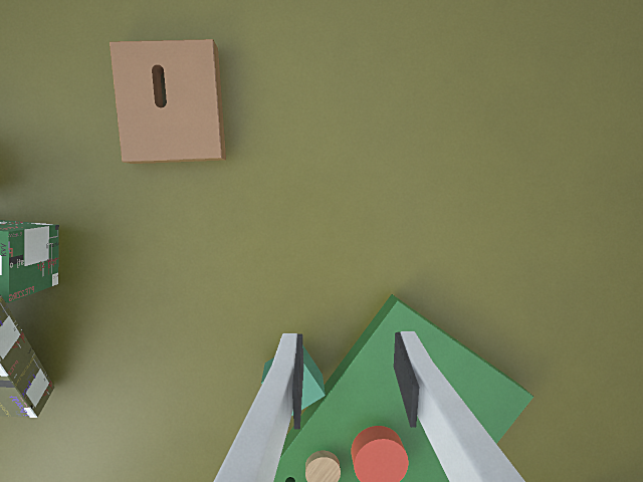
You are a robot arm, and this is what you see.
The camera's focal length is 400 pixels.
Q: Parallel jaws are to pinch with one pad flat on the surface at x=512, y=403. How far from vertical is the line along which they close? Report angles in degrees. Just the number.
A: 0
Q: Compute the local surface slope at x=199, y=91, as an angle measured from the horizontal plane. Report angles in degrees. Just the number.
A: 0
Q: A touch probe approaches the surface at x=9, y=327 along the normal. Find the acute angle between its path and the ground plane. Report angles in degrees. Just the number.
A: 0
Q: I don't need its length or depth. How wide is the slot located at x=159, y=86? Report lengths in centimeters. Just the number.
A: 0.7
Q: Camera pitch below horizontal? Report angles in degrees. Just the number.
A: 82
